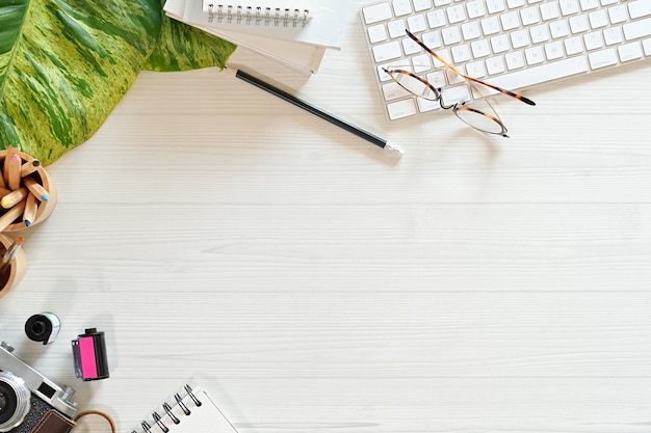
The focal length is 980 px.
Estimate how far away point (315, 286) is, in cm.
94.0
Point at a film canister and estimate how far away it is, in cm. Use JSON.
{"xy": [90, 355], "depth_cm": 90.3}
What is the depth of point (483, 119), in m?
0.95
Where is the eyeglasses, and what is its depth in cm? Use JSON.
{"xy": [456, 107], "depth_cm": 93.9}
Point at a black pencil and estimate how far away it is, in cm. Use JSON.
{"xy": [316, 111], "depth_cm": 93.6}
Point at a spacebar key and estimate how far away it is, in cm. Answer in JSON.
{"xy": [540, 74], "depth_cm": 93.9}
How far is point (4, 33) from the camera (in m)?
0.86
